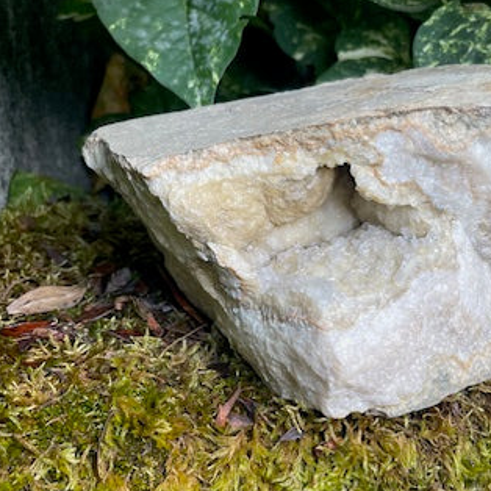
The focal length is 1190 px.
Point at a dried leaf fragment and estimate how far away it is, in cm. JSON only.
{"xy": [46, 299], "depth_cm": 44.7}
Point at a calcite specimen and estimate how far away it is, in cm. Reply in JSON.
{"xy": [399, 230], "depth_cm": 40.7}
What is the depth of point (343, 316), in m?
0.39
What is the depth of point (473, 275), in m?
0.41
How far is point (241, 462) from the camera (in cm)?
40.3
